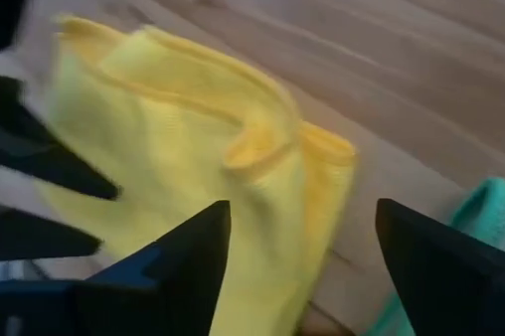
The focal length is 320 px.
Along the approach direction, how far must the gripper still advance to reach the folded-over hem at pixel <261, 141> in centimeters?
3.4 cm.
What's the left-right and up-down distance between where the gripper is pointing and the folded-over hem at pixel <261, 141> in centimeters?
About 1.7 cm left and 1.4 cm up.
